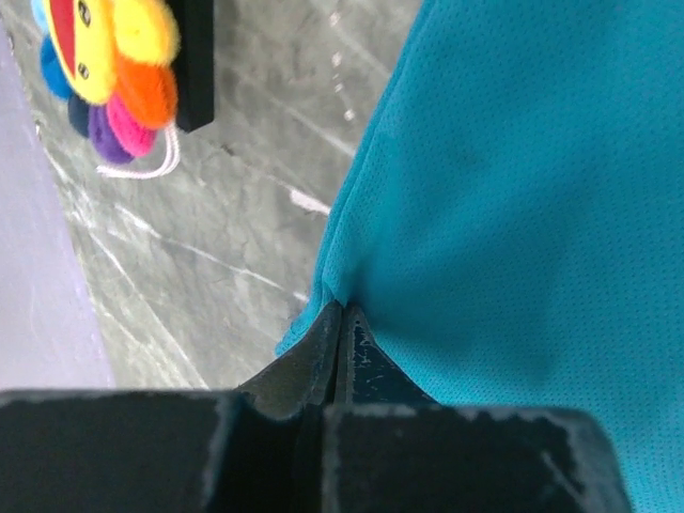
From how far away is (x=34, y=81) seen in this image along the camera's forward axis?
212 mm

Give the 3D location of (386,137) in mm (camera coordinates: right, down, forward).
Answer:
(11, -28, 109)

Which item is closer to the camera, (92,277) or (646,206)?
(646,206)

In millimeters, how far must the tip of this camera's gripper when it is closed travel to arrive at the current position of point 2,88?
196

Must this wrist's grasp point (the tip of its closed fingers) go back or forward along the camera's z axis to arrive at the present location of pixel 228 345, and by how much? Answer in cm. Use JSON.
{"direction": "forward", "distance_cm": 7.0}

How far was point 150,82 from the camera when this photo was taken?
0.373ft

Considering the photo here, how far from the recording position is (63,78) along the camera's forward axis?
14.3cm

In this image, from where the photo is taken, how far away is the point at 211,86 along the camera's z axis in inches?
5.47

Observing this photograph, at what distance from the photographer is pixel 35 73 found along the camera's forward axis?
207mm

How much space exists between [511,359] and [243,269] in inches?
4.19

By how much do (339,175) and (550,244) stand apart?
0.059 metres

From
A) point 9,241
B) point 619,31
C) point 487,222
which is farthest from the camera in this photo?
point 9,241

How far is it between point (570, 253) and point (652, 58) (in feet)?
0.131

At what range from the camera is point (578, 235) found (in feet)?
0.311

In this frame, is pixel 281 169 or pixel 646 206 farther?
pixel 281 169

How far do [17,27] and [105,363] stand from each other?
24.3 centimetres

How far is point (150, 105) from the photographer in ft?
0.381

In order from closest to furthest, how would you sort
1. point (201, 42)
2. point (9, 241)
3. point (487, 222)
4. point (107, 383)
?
1. point (487, 222)
2. point (201, 42)
3. point (9, 241)
4. point (107, 383)

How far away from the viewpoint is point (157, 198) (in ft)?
0.638

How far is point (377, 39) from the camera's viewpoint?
103 mm

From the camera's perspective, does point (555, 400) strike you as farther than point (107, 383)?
No

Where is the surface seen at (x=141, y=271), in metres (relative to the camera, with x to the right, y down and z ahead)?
(-0.101, 0.008, 0.239)

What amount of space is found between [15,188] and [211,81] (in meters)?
0.169

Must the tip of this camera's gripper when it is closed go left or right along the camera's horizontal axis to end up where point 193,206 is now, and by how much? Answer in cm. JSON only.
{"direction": "left", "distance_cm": 5.8}

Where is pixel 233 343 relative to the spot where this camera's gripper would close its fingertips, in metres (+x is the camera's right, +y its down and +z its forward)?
(-0.051, 0.022, 0.066)

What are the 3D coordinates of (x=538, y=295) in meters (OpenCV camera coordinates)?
(0.046, 0.009, 0.105)

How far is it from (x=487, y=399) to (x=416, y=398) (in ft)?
0.183
